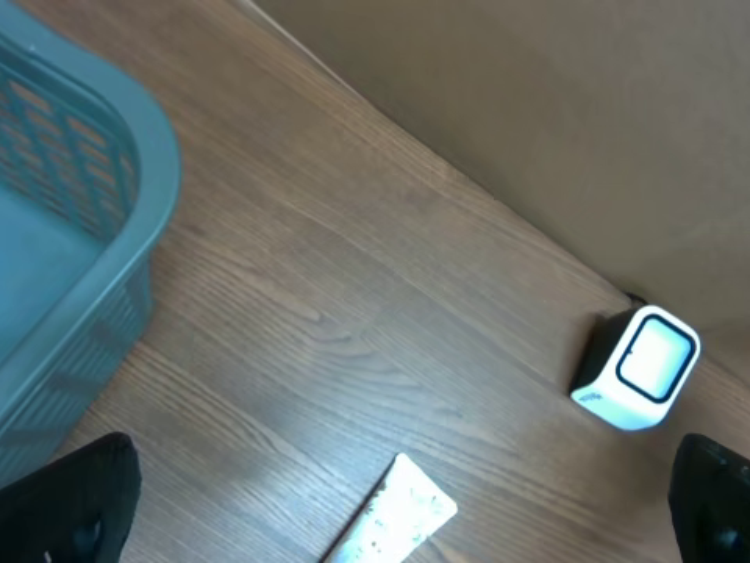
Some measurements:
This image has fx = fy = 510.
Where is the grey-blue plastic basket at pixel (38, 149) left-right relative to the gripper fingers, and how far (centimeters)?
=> Around 24.8 centimeters to the left.
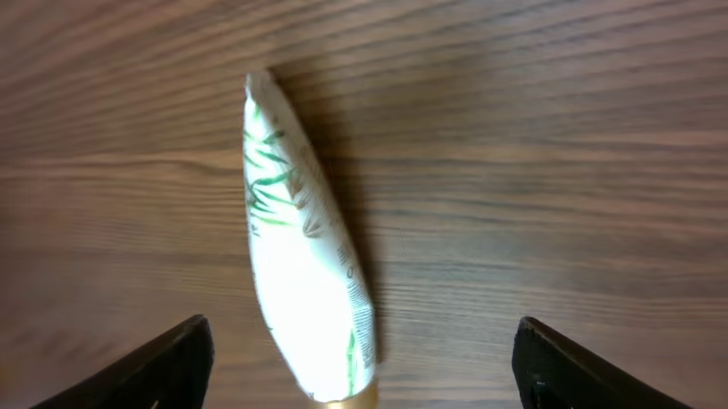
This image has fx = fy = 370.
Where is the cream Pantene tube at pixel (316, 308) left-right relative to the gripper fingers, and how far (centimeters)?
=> Around 2.2 centimeters to the left.
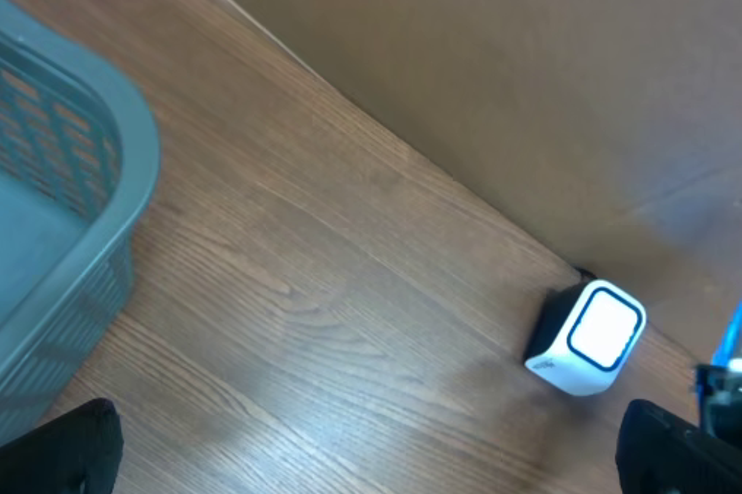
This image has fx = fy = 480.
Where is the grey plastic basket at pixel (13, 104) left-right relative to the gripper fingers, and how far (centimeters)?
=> Around 23.2 centimeters to the left.
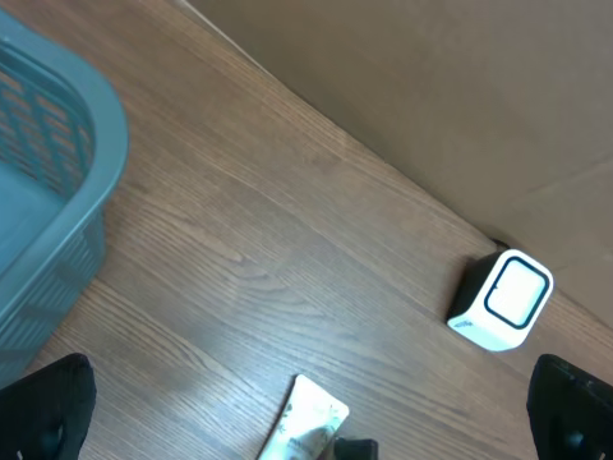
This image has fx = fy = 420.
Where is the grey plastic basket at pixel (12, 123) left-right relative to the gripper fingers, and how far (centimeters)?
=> Around 25.2 centimeters to the left.
